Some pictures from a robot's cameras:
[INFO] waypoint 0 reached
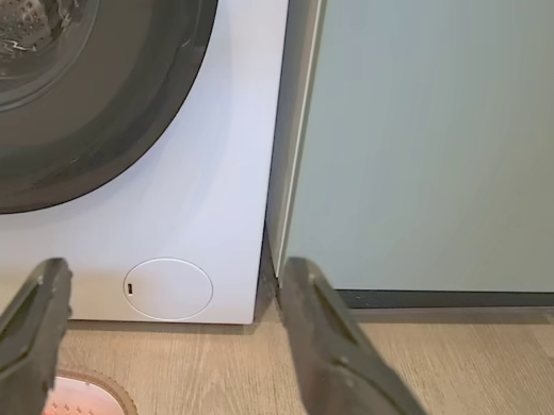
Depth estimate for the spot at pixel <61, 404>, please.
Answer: 48.8 cm.
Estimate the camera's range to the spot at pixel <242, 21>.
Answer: 46.2 cm.
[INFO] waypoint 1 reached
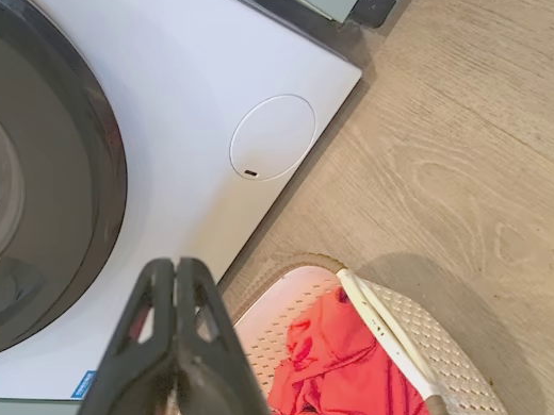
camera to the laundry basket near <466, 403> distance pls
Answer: 39.7 cm.
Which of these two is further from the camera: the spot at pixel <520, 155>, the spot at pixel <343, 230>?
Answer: The spot at pixel <343, 230>.
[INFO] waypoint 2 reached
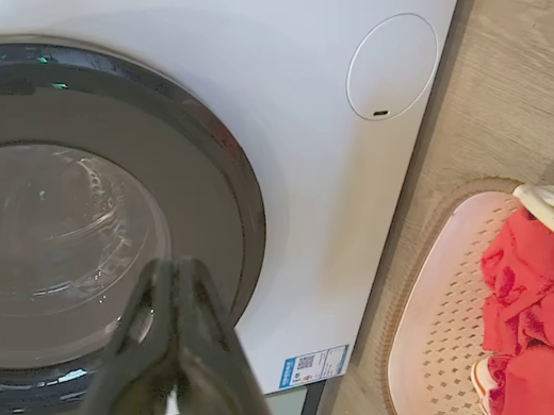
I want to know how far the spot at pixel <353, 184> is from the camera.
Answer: 65.6 cm.
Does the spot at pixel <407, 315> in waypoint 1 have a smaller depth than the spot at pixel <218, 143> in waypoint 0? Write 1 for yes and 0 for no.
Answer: 1
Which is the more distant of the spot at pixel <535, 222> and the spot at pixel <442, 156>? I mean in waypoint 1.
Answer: The spot at pixel <442, 156>.
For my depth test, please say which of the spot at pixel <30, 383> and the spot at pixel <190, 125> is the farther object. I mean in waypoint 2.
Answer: The spot at pixel <30, 383>.
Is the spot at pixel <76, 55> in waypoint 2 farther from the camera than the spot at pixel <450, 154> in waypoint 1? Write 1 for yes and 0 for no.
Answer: 0
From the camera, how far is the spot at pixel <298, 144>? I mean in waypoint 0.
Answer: 56.1 cm.
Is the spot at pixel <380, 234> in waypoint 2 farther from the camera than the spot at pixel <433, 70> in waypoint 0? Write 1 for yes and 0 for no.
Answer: 1
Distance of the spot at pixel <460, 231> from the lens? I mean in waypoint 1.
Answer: 54.5 cm.
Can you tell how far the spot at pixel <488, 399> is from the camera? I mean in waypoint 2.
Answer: 56.2 cm.
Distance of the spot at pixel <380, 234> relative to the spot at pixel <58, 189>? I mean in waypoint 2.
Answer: 41.7 cm.
